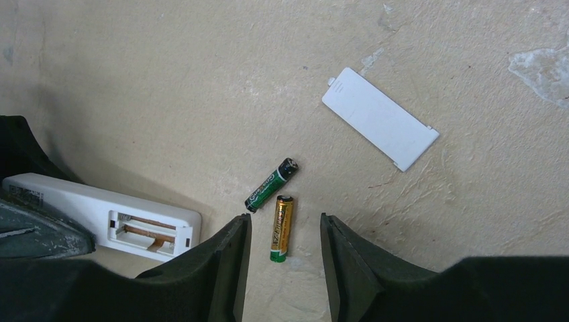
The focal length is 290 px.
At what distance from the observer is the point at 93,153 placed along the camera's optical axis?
24.8cm

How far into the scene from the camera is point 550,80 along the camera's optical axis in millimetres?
131

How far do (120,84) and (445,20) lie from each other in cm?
22.6

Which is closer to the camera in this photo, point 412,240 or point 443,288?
point 443,288

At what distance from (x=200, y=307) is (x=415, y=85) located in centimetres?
14.2

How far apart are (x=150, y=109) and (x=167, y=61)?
38mm

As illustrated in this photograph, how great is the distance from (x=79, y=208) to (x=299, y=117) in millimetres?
171

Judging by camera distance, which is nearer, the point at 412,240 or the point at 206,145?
the point at 412,240

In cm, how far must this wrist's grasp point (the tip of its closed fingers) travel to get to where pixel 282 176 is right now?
3.4

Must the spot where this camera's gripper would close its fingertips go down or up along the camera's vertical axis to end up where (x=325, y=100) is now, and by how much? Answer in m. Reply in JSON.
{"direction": "up", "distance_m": 0.063}

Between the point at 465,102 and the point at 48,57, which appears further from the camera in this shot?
the point at 48,57

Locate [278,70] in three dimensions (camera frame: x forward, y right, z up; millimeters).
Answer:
(178, -7, 58)

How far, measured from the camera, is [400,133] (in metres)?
0.154

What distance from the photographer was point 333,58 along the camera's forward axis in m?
0.165

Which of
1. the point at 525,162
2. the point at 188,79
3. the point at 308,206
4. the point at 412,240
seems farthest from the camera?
the point at 188,79

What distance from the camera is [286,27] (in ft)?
0.567

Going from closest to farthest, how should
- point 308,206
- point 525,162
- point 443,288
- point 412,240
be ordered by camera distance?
point 443,288
point 525,162
point 412,240
point 308,206

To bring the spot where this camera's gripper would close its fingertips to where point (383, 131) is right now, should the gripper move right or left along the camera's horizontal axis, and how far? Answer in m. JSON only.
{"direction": "right", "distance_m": 0.052}

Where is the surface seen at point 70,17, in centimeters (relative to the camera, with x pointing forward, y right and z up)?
(23.9, -18.2, 12.2)

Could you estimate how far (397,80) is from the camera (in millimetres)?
154

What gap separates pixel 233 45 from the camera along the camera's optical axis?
0.187 metres

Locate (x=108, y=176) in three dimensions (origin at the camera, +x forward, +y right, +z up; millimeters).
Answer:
(245, -154, -9)

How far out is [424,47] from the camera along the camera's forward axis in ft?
0.486

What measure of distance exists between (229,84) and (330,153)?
0.081 meters

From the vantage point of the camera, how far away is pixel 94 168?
24.9 centimetres

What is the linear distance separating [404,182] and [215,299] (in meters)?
0.117

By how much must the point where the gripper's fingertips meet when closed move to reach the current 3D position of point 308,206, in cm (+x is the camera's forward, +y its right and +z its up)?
(3.3, 1.3, 0.0)
